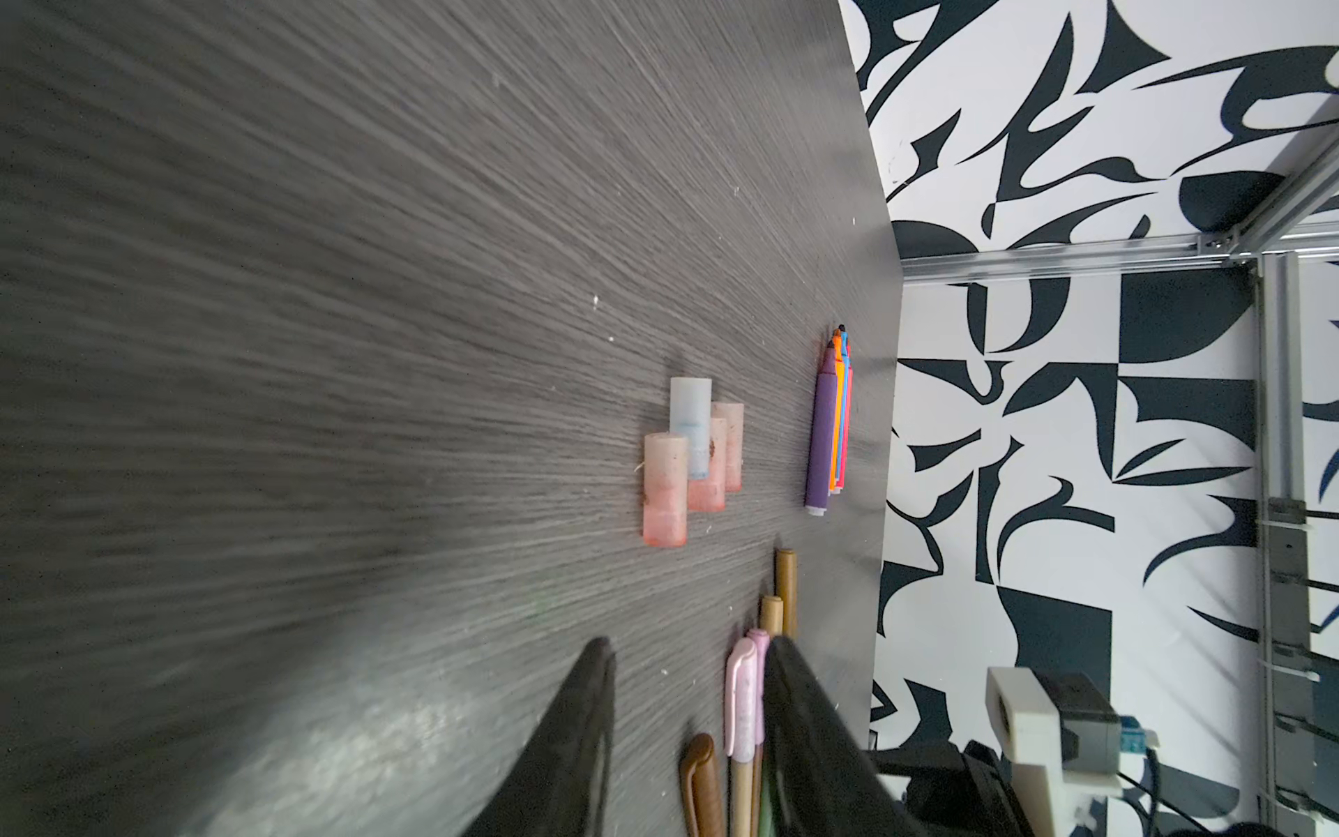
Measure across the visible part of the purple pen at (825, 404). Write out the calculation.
Real size ≈ 12.1 cm
Edge pixels: (815, 515), (831, 344)
Apparent size = √((831 - 815)² + (515 - 344)²) = 172 px
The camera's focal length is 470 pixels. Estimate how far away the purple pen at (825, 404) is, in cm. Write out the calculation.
Depth = focal length · real size / apparent size = 470 · 12.1 / 172 = 33.1 cm
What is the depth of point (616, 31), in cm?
14.4
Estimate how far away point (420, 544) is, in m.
0.100
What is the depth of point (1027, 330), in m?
0.748
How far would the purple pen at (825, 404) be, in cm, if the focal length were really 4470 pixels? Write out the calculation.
Depth = focal length · real size / apparent size = 4470 · 12.1 / 172 = 314.5 cm
